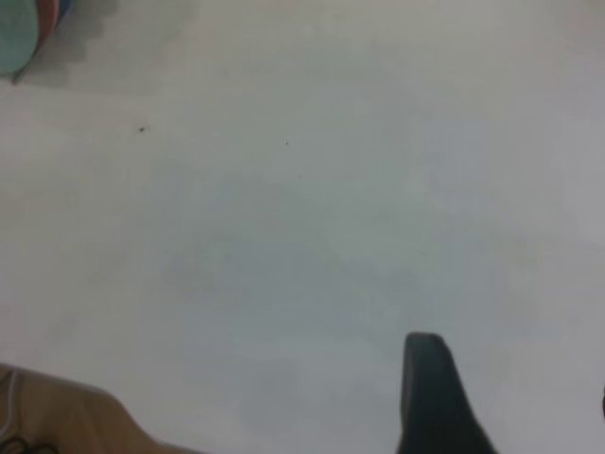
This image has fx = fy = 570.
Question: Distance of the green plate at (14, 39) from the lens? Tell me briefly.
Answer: Close to 0.575 meters.

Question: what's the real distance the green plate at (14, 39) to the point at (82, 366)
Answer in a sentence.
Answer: It comes to 0.340 meters.

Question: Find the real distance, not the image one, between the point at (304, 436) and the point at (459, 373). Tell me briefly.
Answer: Somewhere around 0.129 meters.

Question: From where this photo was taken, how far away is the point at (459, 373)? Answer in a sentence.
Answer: I'd estimate 0.446 meters.

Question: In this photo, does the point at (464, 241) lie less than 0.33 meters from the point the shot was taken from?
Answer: nope

